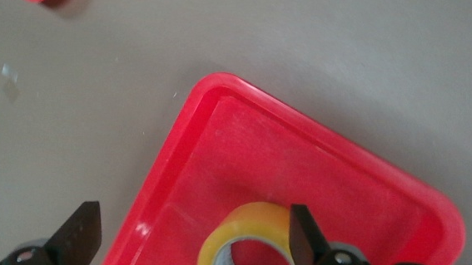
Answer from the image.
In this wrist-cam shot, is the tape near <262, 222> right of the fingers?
yes
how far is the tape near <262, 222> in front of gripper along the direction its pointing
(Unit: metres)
~0.116 m
